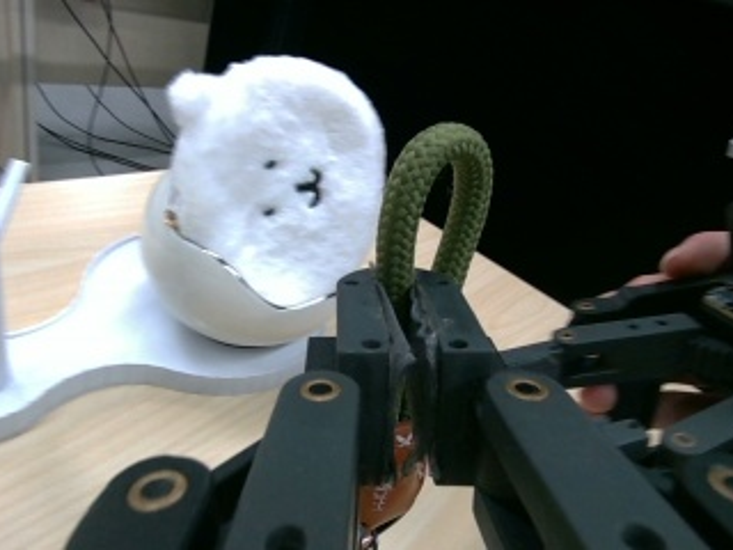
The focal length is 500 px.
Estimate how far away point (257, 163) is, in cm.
27.2
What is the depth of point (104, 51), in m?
1.472
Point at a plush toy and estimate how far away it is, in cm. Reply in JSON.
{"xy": [276, 177], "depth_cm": 28.3}
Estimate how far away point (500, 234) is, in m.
1.060
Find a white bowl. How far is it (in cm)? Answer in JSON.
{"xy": [209, 296], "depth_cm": 26.3}
